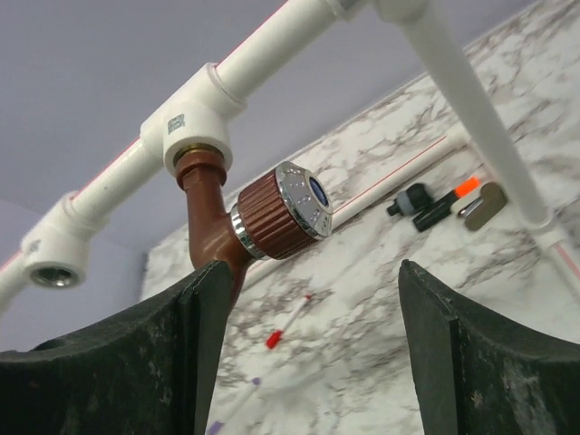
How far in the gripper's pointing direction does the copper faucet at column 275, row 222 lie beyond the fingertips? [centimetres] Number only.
1.9
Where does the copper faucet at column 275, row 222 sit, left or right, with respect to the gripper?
left
